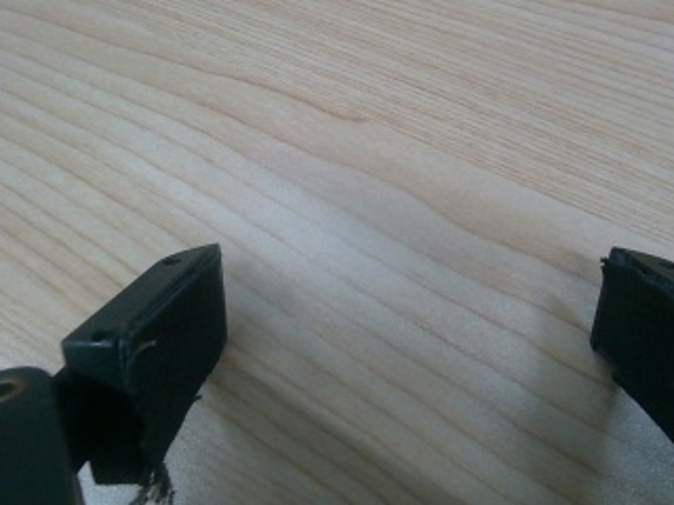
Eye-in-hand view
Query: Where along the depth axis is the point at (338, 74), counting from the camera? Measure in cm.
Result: It's roughly 14.0 centimeters from the lens.
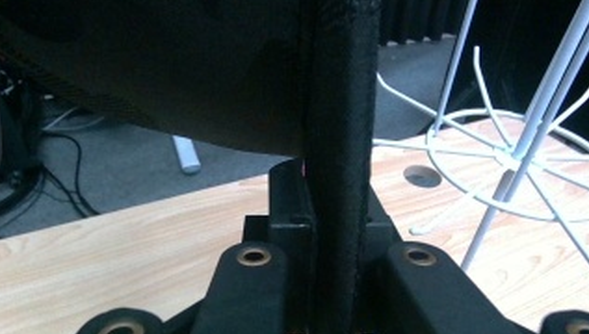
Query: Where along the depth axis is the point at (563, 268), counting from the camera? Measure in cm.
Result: It's roughly 43.0 centimeters from the lens.
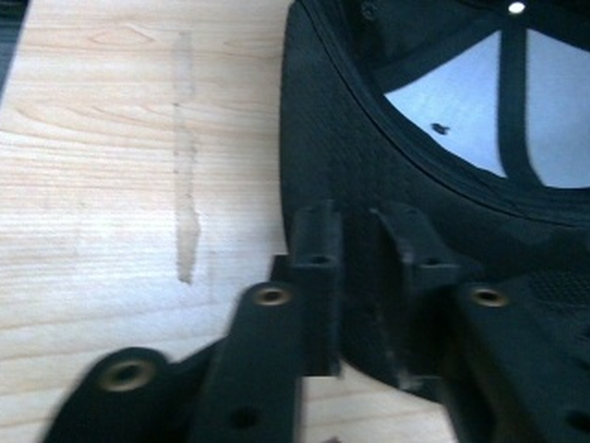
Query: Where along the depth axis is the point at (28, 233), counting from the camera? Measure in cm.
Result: It's roughly 15.6 centimeters from the lens.
